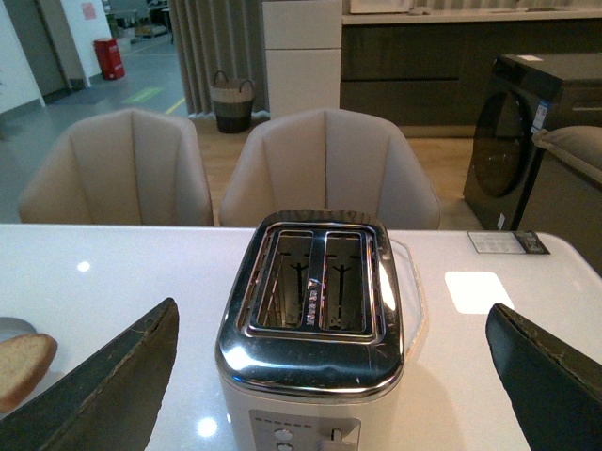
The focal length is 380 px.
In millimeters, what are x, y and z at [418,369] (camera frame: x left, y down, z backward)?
(-154, 185, -491)

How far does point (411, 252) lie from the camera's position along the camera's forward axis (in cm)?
71.0

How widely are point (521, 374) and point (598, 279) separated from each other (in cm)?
72.6

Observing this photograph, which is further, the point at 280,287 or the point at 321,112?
the point at 321,112

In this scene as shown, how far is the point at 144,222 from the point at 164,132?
25.3cm

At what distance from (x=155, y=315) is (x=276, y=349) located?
0.709 feet

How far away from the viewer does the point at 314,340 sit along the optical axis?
0.298 m

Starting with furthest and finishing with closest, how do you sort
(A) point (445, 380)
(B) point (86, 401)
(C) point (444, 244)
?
(C) point (444, 244)
(A) point (445, 380)
(B) point (86, 401)

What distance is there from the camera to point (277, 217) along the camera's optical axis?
45.4 centimetres

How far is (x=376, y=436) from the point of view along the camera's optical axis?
307 mm

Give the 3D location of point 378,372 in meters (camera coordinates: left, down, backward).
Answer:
(-0.058, 0.106, -0.277)

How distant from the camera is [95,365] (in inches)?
2.88

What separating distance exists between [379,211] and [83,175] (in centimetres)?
76.8

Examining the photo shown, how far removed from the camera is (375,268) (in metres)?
0.373

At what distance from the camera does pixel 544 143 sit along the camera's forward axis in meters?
1.532

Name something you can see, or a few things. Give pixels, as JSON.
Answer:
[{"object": "wicker basket", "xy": [233, 102]}, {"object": "red bin", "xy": [108, 56]}, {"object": "wooden floor", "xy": [456, 163]}, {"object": "dark washer", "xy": [512, 131]}]

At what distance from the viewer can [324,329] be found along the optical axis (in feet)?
1.040

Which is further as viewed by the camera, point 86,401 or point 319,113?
point 319,113
